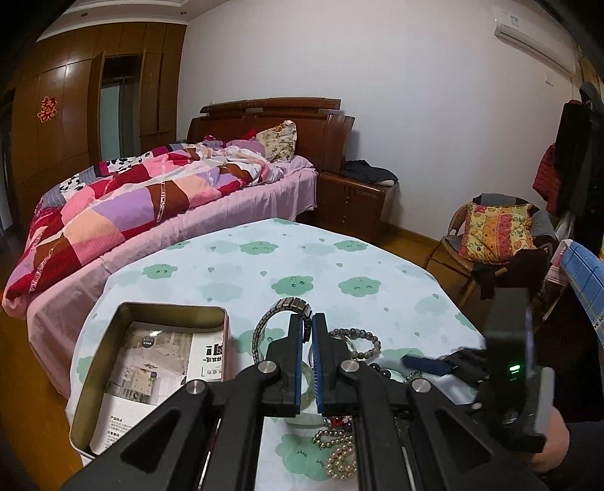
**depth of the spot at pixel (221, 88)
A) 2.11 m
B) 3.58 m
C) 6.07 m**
A

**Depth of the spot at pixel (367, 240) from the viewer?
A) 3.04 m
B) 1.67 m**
B

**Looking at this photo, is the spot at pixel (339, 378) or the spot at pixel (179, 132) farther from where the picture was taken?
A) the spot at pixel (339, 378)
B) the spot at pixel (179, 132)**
B

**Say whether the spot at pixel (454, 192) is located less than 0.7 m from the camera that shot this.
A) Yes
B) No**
B

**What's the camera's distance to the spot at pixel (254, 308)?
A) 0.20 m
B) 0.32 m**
B

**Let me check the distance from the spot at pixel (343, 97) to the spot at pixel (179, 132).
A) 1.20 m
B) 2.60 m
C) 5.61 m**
B

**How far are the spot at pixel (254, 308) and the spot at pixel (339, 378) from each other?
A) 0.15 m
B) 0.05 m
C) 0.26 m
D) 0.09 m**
C

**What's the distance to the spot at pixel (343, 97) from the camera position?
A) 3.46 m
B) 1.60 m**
B

